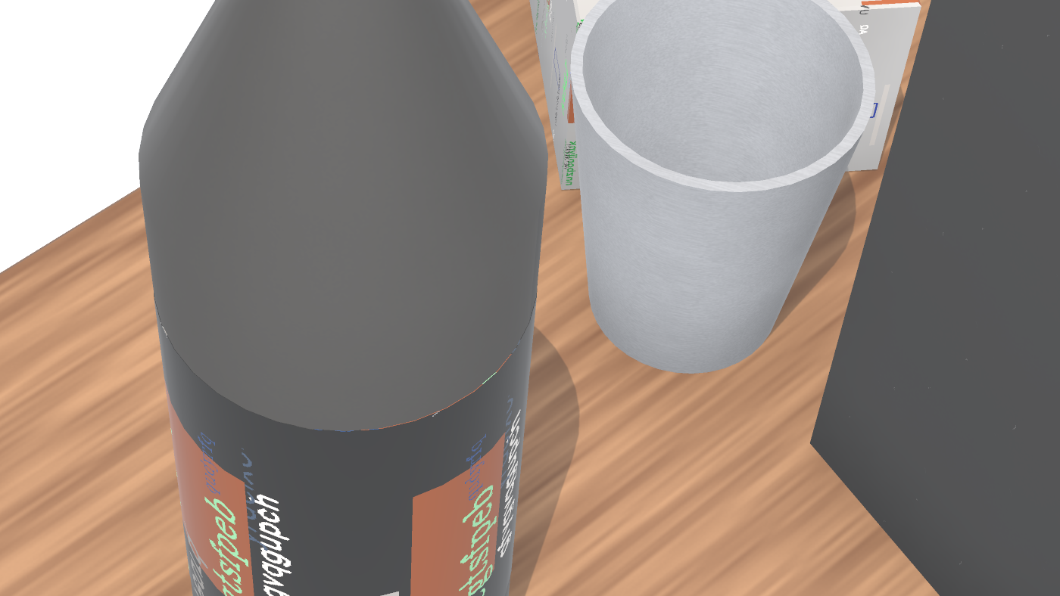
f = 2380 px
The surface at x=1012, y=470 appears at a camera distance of 54.8 cm.
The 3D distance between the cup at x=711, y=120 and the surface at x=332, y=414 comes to 22.6 cm.
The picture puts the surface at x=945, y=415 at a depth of 56.4 cm.
